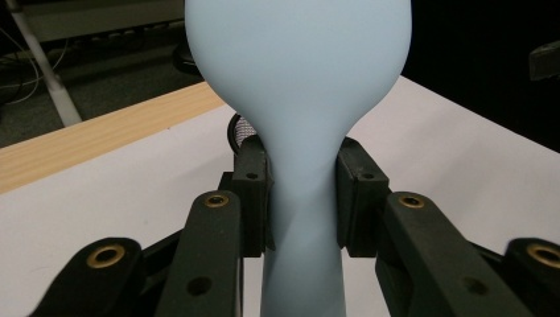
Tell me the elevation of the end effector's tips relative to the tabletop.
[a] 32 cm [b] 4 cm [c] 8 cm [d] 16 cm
d
